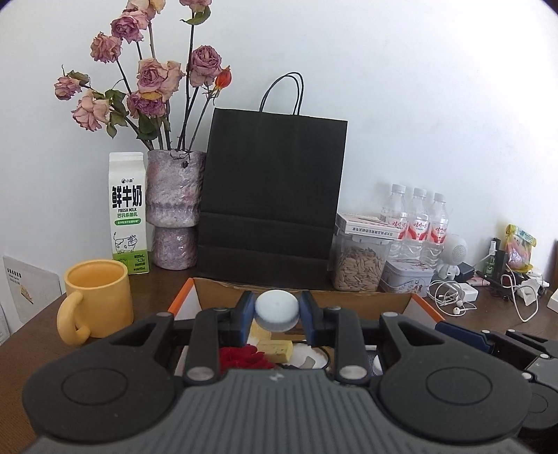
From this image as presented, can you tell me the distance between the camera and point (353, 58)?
1.635 feet

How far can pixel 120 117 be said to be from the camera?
15.24 inches

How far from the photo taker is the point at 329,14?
1.532 ft

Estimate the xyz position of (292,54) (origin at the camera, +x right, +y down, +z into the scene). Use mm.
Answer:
(35, -411, 498)

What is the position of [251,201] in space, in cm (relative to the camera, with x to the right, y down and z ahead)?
(-4.6, -5.8, 47.4)

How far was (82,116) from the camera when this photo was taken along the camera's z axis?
311mm

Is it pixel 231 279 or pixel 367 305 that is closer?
pixel 367 305

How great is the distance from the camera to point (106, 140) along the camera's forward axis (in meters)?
0.536

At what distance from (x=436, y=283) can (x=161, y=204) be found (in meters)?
0.646

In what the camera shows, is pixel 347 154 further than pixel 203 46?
Yes

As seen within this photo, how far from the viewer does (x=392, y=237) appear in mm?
418

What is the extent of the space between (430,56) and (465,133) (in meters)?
0.232

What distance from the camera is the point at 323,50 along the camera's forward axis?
495 millimetres

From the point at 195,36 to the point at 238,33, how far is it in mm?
109

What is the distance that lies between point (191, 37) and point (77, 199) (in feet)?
1.794

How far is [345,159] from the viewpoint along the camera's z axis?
55.9 centimetres

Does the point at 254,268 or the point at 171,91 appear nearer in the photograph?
the point at 171,91

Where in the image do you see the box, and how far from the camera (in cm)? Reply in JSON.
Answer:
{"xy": [391, 303], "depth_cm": 35.1}
